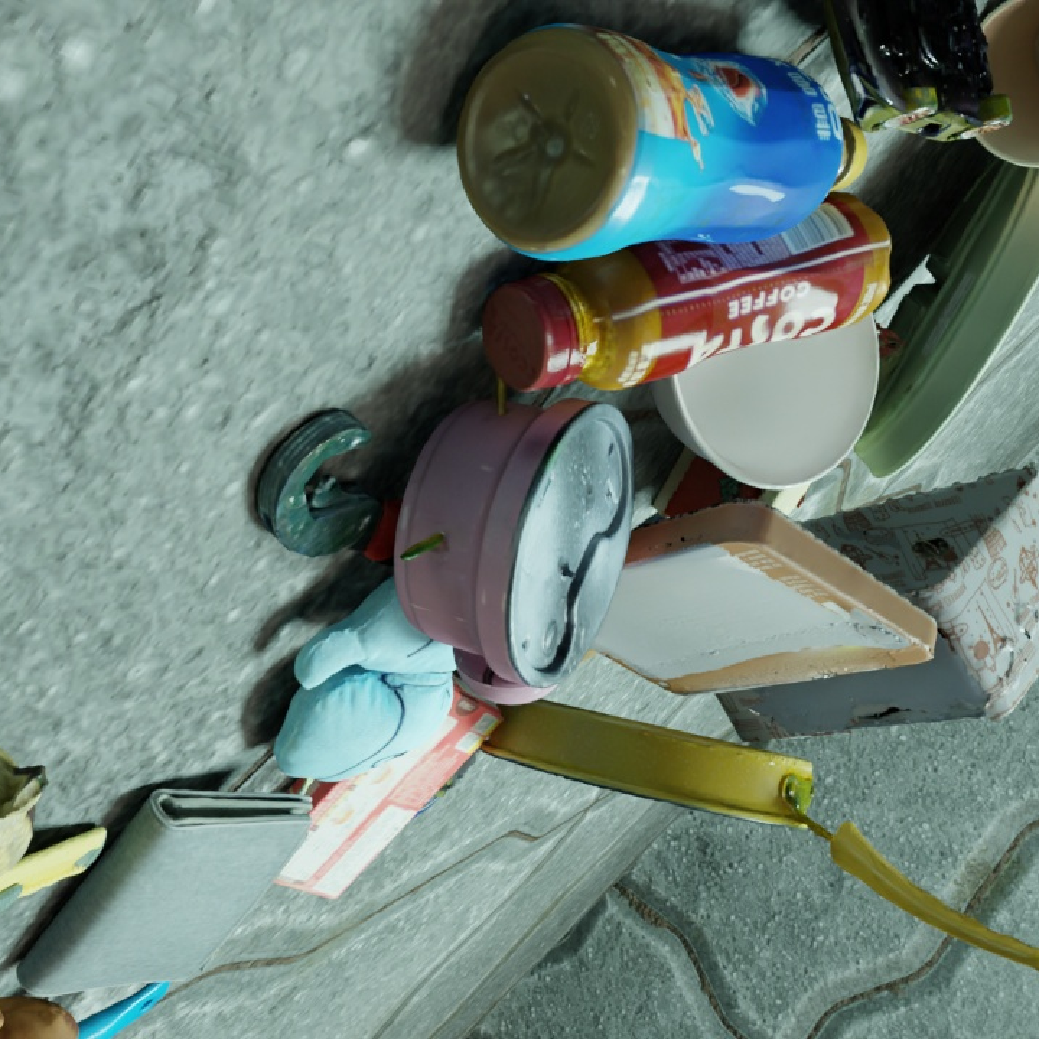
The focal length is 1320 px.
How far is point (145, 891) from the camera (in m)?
0.627
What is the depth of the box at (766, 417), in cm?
79.5
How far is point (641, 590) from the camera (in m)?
0.881
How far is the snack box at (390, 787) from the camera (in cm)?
75.0
